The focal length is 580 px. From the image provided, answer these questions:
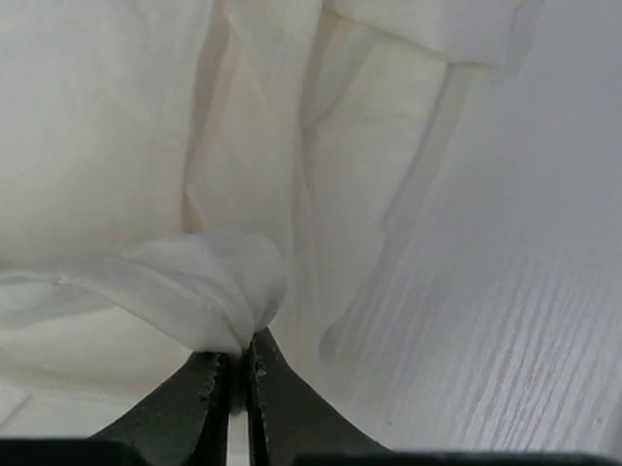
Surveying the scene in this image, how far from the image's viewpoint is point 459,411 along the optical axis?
226 mm

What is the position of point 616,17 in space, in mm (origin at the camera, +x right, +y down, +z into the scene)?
(110, -78, 224)

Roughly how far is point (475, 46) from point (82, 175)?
0.155 m

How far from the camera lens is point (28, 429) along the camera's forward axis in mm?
235

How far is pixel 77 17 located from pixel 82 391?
14.0cm

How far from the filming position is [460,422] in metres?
0.226

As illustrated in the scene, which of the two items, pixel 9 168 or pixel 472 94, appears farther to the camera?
pixel 472 94

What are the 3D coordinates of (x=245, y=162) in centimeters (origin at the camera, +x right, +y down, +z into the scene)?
(-2.4, -2.6, 21.4)

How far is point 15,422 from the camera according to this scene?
23.4cm

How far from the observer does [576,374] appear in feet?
0.727

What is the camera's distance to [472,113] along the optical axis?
0.229m

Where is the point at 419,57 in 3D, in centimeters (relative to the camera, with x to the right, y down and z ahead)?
(4.1, -6.8, 23.2)

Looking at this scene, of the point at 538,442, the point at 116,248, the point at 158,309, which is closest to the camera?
the point at 158,309

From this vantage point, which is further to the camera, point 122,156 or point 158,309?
point 122,156

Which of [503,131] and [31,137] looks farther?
[503,131]

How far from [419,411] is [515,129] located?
0.113m

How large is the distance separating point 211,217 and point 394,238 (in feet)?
0.235

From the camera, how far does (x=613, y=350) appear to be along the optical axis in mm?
220

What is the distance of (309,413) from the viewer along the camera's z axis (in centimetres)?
8.7

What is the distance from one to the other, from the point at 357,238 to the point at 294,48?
76mm

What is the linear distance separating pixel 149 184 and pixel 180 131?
0.023 metres

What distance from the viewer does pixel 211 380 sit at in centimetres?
9.8

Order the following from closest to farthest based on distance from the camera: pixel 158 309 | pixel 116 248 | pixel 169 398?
pixel 169 398 < pixel 158 309 < pixel 116 248
